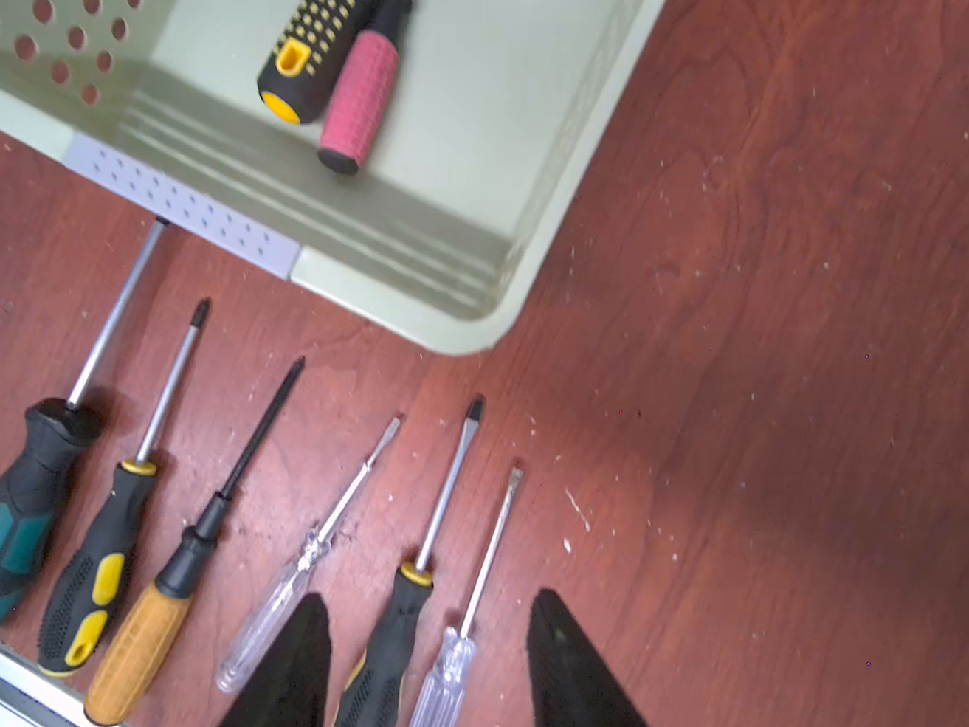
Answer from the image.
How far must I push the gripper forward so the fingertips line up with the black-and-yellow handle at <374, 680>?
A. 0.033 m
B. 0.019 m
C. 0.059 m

C

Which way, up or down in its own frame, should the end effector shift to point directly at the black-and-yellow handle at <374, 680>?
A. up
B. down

B

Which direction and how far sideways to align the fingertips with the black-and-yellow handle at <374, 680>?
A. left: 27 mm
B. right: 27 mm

A

